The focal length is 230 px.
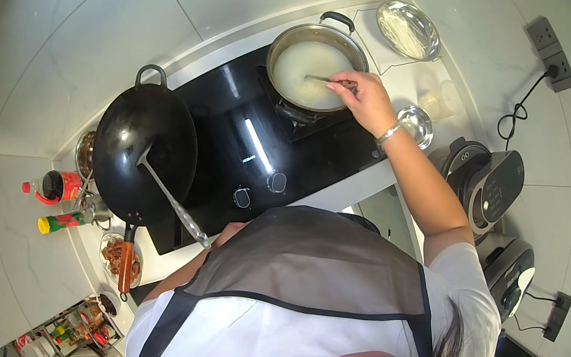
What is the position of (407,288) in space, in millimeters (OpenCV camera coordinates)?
(140, 126, 214)

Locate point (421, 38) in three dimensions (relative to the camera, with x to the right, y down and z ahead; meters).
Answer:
(0.443, -0.444, 0.538)

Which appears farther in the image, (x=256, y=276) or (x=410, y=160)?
(x=410, y=160)

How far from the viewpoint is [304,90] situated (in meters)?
0.493

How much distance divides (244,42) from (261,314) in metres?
0.650

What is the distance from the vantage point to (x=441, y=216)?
0.306 m

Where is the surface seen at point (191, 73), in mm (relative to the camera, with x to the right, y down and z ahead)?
(-274, -310, 584)

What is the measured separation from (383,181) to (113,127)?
72.5 cm

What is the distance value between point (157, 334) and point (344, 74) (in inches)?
17.60

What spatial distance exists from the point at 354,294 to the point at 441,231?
21.4cm

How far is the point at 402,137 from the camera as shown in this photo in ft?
1.080

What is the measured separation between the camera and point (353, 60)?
0.464 m

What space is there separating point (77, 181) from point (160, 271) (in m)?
0.434

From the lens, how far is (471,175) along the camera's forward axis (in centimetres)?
43.0

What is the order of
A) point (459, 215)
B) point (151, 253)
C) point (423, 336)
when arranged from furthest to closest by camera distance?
1. point (151, 253)
2. point (459, 215)
3. point (423, 336)

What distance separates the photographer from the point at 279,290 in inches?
8.80

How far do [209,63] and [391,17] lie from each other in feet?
1.935

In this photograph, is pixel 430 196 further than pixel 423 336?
Yes

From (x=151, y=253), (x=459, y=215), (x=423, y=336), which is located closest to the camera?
(x=423, y=336)

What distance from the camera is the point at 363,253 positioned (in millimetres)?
271

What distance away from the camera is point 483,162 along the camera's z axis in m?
0.433

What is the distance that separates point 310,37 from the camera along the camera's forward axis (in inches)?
18.30
